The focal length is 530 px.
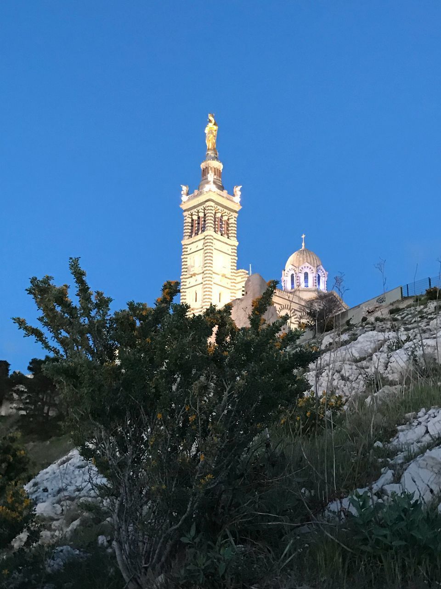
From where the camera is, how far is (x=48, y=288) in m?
5.04

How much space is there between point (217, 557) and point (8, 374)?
24312 mm

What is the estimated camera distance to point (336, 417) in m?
7.50

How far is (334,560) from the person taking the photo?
3.60 metres

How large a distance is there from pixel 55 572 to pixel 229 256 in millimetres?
56432

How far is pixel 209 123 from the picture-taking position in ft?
220

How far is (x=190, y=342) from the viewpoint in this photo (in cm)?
442

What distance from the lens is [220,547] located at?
405 cm

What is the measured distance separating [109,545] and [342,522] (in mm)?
2764

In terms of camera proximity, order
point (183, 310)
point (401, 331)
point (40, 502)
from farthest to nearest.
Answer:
point (401, 331) → point (40, 502) → point (183, 310)

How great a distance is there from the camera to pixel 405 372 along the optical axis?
8.27 meters

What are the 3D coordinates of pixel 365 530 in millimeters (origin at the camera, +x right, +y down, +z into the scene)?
(1004, 1631, 3682)

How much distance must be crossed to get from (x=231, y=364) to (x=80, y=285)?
1.69 metres

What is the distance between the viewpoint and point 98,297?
5020 mm

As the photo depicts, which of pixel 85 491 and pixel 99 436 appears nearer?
pixel 99 436

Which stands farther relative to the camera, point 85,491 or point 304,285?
point 304,285

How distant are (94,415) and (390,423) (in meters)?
3.72

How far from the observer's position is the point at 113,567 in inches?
184

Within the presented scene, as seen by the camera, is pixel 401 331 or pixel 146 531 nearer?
pixel 146 531

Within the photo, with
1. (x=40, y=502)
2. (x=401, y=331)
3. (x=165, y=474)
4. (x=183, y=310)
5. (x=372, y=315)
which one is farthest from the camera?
(x=372, y=315)

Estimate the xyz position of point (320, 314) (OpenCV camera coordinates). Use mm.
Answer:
(4412, 878, 23359)

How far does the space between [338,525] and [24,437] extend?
20.4 meters

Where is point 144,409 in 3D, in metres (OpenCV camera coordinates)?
(-0.64, 0.96, 4.44)
